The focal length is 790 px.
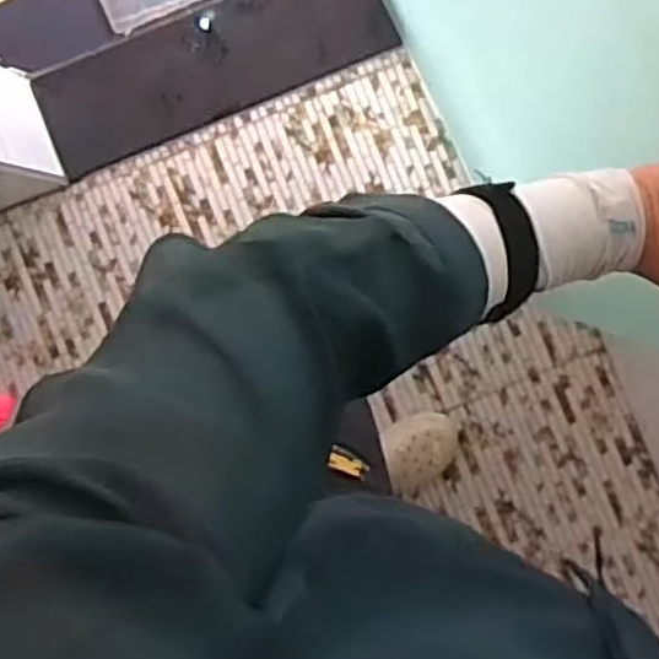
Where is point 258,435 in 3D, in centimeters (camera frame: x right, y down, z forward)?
(-2.7, 3.7, 30.6)

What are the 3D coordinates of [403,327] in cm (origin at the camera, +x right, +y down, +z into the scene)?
(3.6, -0.4, 38.9)

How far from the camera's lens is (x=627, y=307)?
139.4 cm

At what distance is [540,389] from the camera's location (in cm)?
138.6

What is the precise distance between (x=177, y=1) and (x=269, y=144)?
0.29 meters

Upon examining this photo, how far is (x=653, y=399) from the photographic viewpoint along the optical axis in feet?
4.63

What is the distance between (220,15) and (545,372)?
83.0cm

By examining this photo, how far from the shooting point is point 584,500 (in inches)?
55.24

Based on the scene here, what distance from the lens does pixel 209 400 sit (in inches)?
12.04

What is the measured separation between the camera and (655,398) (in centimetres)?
140.8

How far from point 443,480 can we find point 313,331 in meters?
1.10

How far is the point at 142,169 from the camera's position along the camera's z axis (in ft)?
4.44

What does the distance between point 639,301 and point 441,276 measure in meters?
1.11

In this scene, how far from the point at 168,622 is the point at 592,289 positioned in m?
1.29

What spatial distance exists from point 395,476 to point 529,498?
0.831ft

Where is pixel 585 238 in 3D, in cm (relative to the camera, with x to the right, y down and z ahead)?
(14.2, -5.3, 43.6)

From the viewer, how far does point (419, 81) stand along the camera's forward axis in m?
1.32

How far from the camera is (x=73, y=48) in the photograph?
1.31 m
